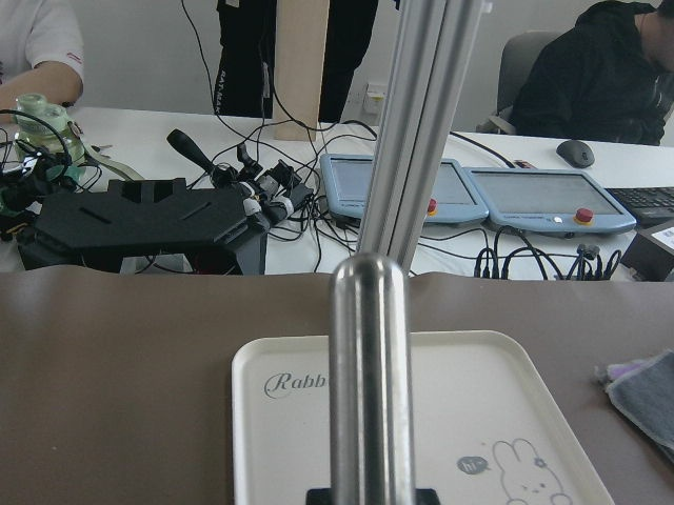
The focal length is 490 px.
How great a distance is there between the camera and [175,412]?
428mm

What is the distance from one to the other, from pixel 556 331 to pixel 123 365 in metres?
0.47

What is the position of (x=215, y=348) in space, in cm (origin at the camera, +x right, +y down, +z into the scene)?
(-12.1, 9.3, 48.6)

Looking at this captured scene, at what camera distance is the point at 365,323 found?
0.10m

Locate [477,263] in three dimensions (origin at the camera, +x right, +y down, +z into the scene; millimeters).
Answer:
(214, 12, 749)

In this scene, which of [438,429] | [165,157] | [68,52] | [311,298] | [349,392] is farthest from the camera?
[68,52]

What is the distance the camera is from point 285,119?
107.7cm

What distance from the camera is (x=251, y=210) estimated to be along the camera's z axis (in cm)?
71.4

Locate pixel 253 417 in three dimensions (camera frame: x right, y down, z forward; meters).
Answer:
(-0.074, 0.143, 0.433)

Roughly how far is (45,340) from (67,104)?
828 millimetres

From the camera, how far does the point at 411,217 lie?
1.698 feet

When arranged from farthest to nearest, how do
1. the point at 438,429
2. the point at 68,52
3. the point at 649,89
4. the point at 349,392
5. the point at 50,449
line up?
1. the point at 649,89
2. the point at 68,52
3. the point at 438,429
4. the point at 50,449
5. the point at 349,392

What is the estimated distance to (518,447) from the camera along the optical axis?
0.44 metres

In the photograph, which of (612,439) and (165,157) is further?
(165,157)

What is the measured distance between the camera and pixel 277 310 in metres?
0.54

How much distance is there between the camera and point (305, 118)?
3.556ft

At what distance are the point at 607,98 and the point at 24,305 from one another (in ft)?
5.05

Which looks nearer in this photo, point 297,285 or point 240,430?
point 240,430

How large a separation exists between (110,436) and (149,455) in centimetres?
3.8

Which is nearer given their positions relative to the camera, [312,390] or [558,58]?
[312,390]

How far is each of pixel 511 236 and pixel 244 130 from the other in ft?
2.05

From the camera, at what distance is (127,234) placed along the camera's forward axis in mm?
575

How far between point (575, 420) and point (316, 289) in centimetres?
29.8
